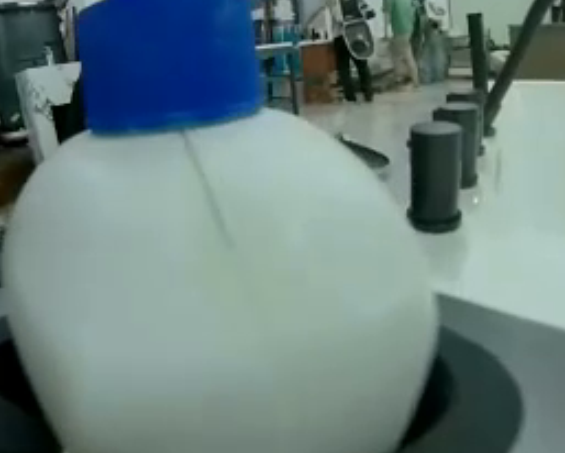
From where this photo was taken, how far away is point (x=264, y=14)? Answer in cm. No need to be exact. 685 cm
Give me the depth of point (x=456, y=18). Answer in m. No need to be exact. 4.74 m
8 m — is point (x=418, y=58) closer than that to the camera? yes
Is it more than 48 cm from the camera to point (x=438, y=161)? no
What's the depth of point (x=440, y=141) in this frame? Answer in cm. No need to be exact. 24 cm
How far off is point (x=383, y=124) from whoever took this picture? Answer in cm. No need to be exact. 279 cm
